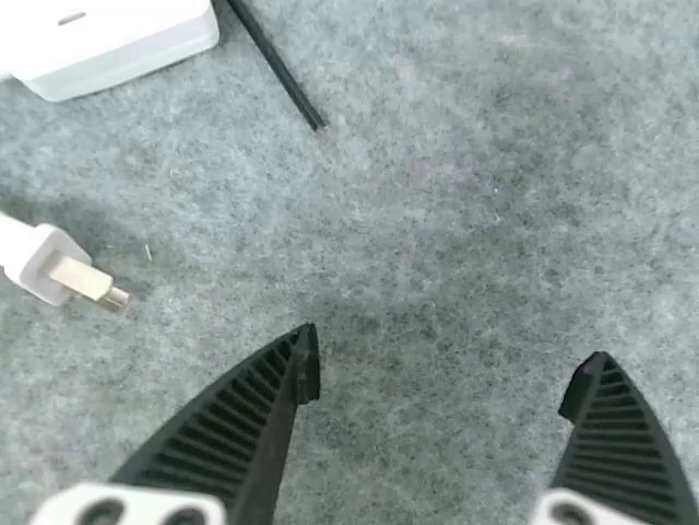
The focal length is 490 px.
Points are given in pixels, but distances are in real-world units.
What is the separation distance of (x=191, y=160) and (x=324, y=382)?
0.071m

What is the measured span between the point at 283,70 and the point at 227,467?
104 mm

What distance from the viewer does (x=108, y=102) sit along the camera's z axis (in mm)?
133

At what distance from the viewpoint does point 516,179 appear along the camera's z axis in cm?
14.8

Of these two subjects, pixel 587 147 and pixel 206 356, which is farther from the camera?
pixel 587 147

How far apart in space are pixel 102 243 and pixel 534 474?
0.136 m

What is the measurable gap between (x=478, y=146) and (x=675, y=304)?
79 mm

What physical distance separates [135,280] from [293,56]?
0.249 feet

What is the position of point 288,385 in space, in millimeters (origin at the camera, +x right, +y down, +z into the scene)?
(-15, 26, 104)

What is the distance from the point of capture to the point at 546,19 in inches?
6.02

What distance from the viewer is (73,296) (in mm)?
128

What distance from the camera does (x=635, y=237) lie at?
15.3 centimetres

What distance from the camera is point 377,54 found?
0.474ft

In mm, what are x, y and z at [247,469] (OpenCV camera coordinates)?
(-19, 34, 82)

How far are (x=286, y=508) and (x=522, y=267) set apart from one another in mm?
94

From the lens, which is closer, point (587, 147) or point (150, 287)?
point (150, 287)

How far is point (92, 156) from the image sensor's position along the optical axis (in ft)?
0.430

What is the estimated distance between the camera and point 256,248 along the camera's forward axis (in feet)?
0.446

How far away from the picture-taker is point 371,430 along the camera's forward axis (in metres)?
0.137

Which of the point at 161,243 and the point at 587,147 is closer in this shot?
the point at 161,243

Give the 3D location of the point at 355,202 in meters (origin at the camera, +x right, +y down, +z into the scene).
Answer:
(-0.001, -0.017, 0.141)
